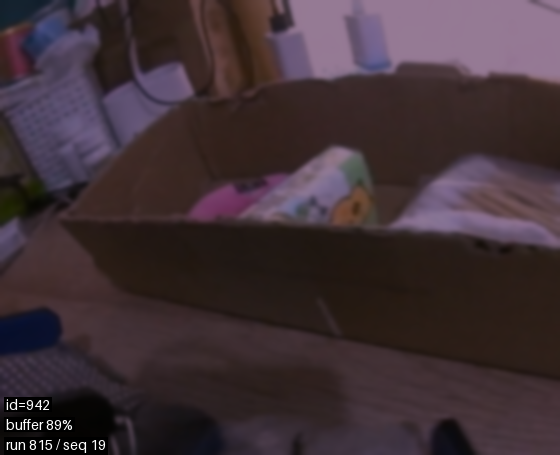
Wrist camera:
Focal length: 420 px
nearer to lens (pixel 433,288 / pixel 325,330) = pixel 433,288
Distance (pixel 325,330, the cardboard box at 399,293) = 5.2 cm
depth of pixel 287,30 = 34.3 cm
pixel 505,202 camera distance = 14.6 cm
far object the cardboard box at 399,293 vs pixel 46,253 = pixel 46,253
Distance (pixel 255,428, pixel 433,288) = 6.6 cm
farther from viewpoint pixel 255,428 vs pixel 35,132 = pixel 35,132
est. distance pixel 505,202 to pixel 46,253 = 34.9 cm
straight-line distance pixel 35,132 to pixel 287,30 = 27.3 cm
